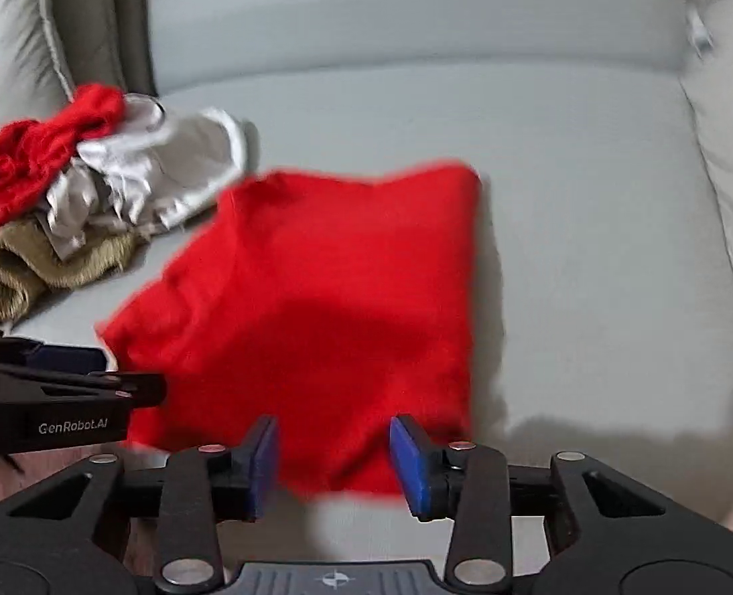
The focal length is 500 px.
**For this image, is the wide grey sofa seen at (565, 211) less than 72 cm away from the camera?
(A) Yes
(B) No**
(A) Yes

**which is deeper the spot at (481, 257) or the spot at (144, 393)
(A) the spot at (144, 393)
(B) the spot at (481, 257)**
(B) the spot at (481, 257)

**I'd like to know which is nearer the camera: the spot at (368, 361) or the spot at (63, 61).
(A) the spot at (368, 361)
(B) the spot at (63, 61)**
(A) the spot at (368, 361)

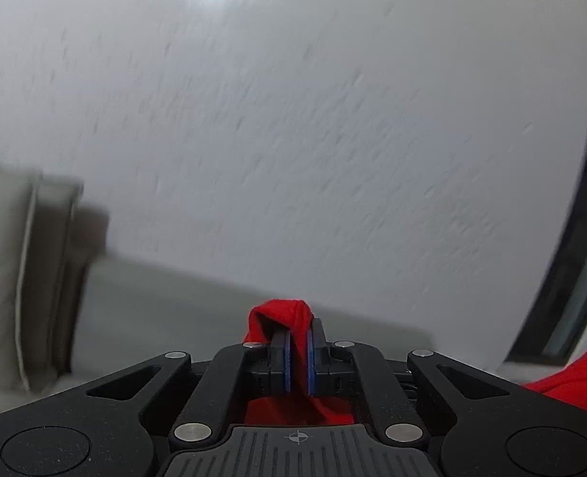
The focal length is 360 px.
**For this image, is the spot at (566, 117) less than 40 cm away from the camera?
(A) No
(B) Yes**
(A) No

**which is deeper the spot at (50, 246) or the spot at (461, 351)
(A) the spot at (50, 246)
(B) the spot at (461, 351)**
(B) the spot at (461, 351)

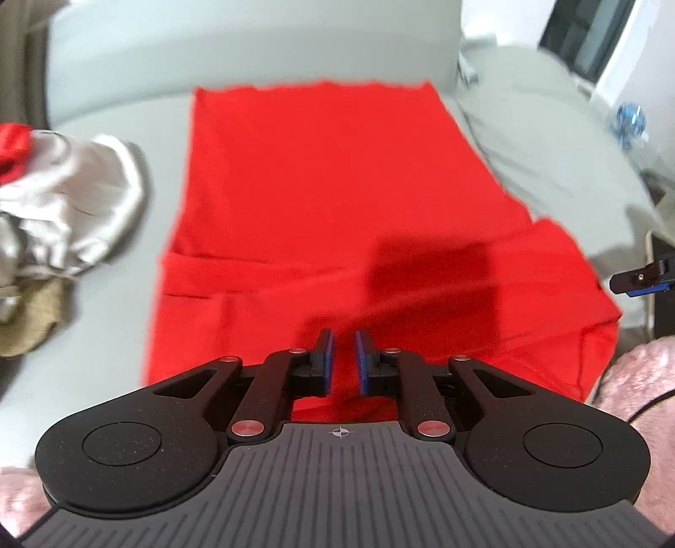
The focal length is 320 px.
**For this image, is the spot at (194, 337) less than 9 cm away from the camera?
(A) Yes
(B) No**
(B) No

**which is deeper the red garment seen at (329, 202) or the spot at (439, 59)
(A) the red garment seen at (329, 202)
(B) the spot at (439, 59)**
(B) the spot at (439, 59)

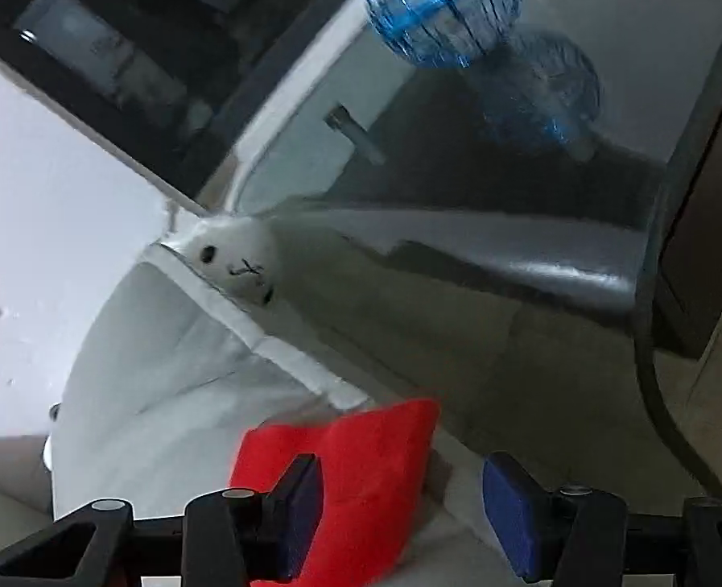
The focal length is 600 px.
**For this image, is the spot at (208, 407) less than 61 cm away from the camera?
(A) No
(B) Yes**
(B) Yes

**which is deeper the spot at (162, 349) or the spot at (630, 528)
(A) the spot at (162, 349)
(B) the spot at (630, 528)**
(A) the spot at (162, 349)

